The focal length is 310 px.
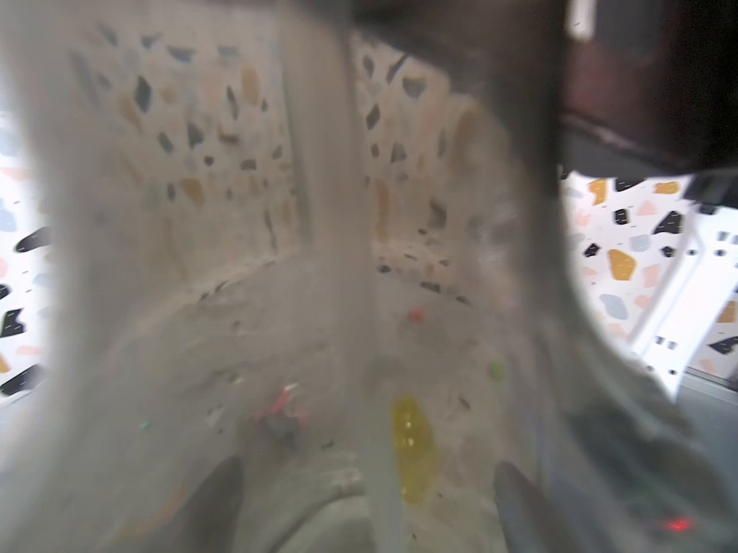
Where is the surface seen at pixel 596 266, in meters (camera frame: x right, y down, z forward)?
(0.457, -0.018, 0.625)

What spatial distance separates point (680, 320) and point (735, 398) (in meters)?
0.373

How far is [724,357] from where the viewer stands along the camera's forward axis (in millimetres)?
564

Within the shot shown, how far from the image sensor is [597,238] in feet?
2.004

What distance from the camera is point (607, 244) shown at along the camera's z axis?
60.5 cm

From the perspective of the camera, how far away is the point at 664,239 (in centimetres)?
55.5

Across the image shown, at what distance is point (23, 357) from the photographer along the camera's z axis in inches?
20.90

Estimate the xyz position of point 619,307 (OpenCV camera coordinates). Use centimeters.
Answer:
(50.2, 5.9, 61.9)

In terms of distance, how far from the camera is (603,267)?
619 millimetres

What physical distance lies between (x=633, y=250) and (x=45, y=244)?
1.042m

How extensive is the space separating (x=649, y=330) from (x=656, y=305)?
27mm

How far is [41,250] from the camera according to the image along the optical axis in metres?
0.519

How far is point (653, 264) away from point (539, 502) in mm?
703

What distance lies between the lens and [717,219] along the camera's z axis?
0.965 ft

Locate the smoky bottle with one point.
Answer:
(266,240)
